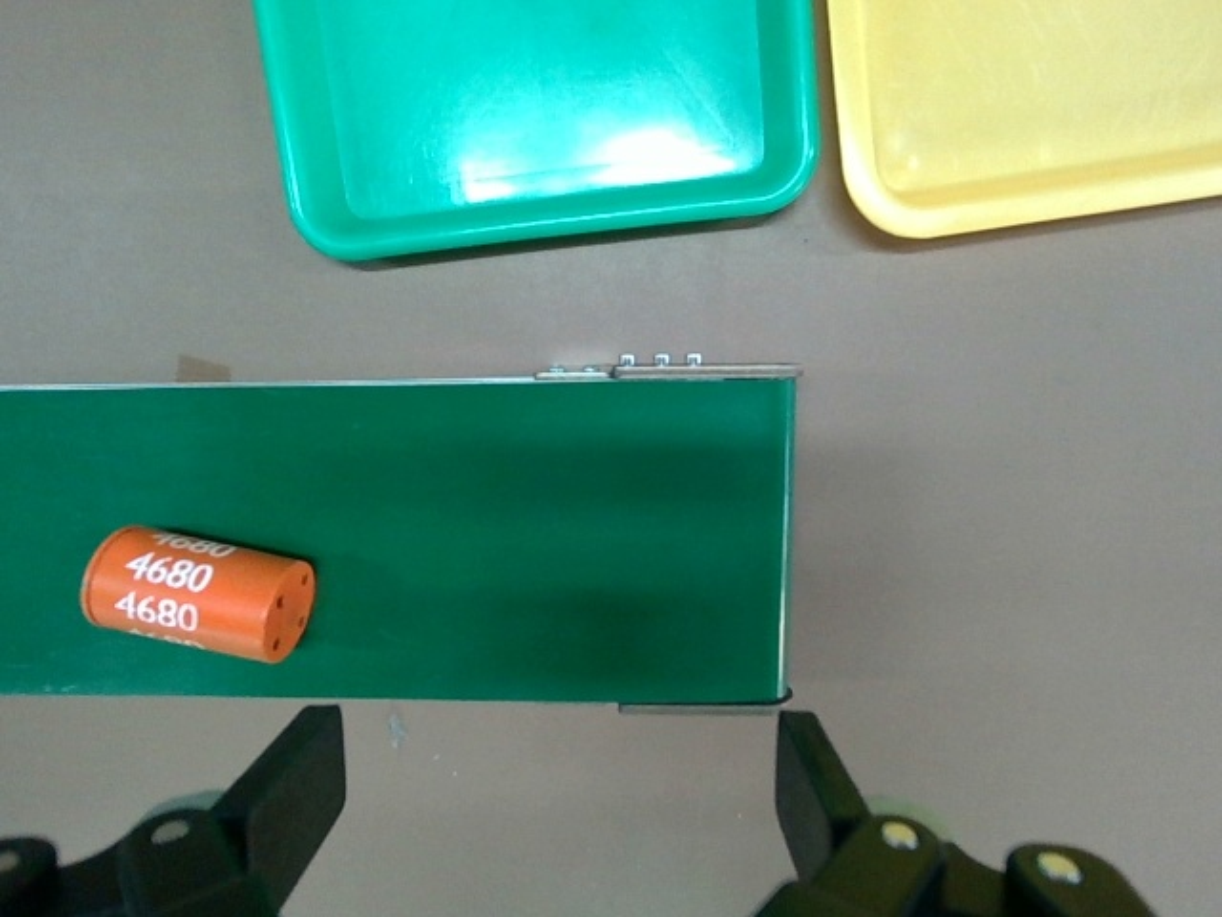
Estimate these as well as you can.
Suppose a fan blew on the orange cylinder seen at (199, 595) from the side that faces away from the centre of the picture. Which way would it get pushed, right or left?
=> right
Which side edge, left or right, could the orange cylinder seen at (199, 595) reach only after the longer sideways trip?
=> right
